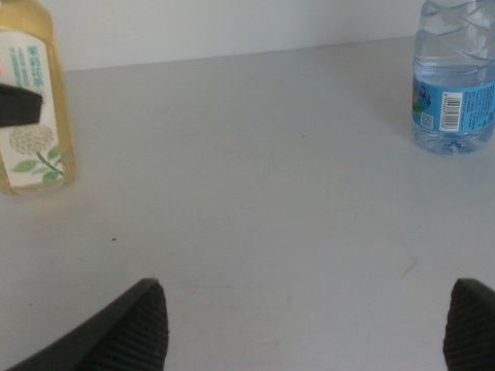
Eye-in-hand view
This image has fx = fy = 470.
(1) remaining gripper advance to the bottle near (461, 35)? Tell me briefly.
Solution: 241 millimetres ahead.
(2) In the gripper's frame of reference, is the bottle near (461, 35) up or down from the jaws' axis, and how much? Tell me briefly.
Solution: 55 millimetres up.
(3) What lateral correction lines the TCP up with the bottle near (461, 35)? Answer in a sentence.
Solution: That's 116 millimetres to the right.
